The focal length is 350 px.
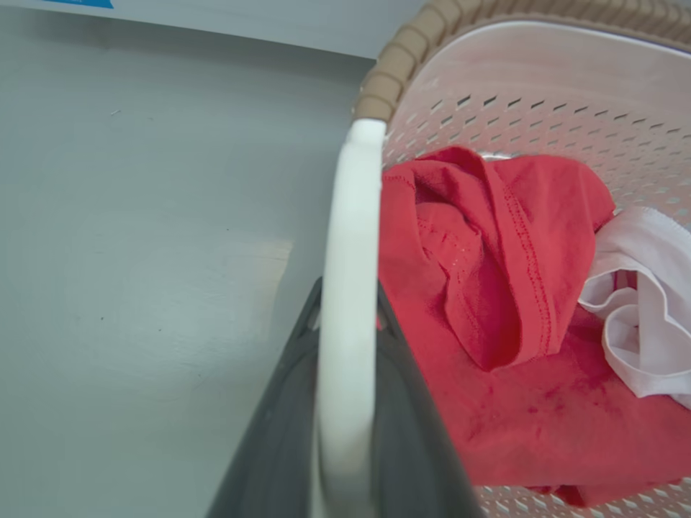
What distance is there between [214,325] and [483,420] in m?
0.166

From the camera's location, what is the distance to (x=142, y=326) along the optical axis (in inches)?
8.45

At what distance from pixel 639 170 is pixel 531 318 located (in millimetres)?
149

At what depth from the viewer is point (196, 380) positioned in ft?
0.708

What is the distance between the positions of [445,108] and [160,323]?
0.204 metres

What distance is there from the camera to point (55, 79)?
22.5cm

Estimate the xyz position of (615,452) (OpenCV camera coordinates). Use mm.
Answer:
(133, 95, 164)

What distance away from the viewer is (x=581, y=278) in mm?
185

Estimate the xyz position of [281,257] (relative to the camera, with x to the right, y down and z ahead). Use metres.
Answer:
(-0.044, -0.001, 0.240)

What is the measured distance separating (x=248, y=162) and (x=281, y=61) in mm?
82

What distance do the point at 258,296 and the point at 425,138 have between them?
0.466ft

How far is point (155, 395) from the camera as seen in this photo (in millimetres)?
208

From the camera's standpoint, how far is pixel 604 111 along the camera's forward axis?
0.180 metres

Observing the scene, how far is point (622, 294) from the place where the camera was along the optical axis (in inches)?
7.56

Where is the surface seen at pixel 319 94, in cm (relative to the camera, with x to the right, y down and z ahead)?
(-1.9, -12.1, 26.4)

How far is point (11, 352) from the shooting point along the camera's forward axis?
0.194 metres

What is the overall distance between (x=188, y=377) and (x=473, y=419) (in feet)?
0.551

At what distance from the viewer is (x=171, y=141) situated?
0.238 meters

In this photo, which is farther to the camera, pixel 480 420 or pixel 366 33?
pixel 366 33
